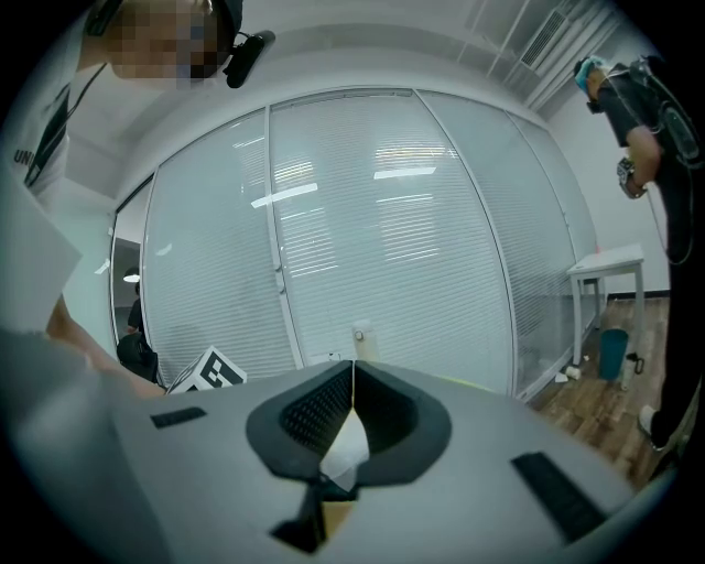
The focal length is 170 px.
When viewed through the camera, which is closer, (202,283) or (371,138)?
(202,283)

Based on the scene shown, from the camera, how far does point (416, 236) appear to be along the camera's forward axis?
0.649 meters

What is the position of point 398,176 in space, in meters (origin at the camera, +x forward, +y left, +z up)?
(0.668, -0.204, 0.460)

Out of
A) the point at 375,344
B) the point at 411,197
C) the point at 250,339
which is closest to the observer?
the point at 375,344

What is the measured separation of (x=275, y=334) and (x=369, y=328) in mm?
408

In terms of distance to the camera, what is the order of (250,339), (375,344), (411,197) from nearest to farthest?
(375,344) < (250,339) < (411,197)

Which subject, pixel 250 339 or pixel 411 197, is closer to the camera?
pixel 250 339

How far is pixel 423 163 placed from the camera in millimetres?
678

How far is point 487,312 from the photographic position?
635 mm

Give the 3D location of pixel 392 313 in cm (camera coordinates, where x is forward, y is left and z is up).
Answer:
(62.3, -15.3, -13.6)

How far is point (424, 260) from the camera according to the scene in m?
0.643

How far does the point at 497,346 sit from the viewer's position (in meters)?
0.624

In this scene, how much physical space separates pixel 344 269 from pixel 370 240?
6.09 inches

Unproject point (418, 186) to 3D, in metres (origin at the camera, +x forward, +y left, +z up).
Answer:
(0.667, -0.294, 0.416)

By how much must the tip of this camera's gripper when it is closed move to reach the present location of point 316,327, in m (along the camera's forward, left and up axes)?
(0.506, 0.132, -0.136)

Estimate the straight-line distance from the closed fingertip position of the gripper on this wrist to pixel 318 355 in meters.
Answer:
0.568

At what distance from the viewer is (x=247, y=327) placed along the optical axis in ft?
1.968

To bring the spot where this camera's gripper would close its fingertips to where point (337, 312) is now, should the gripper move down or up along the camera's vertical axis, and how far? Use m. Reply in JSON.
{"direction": "down", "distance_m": 0.076}

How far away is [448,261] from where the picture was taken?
645 millimetres

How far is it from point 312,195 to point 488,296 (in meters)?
0.913

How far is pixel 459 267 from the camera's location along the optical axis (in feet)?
2.115

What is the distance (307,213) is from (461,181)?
76.1 centimetres

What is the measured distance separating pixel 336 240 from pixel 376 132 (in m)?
0.632

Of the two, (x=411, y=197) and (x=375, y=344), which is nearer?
(x=375, y=344)

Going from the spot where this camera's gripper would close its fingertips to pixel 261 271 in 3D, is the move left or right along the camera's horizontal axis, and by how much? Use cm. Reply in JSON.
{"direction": "left", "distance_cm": 36.3}

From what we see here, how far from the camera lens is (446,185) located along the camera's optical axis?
0.672 m

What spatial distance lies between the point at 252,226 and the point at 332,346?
60.0 centimetres
